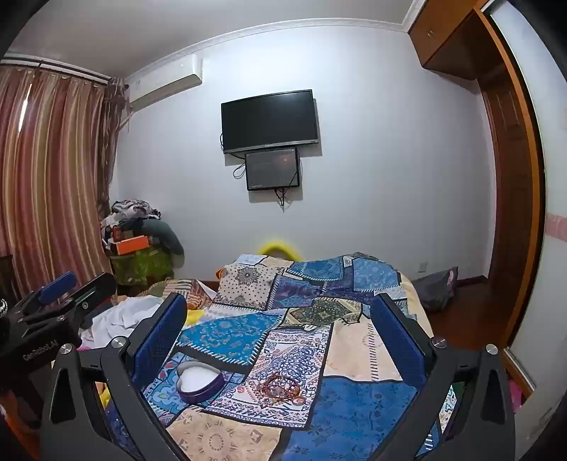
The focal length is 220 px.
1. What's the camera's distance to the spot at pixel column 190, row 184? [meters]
The camera is 1.756 meters from the spot at pixel column 190, row 184.
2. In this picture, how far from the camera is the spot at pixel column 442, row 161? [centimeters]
133.9 centimeters from the camera.
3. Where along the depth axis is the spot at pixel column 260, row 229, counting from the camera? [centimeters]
Roughly 173.1 centimeters from the viewpoint.
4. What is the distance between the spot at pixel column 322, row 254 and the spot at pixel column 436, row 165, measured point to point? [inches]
Straight line: 48.1 inches.
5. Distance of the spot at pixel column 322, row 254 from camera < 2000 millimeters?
Yes
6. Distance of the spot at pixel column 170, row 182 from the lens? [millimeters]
Around 1783 millimeters.
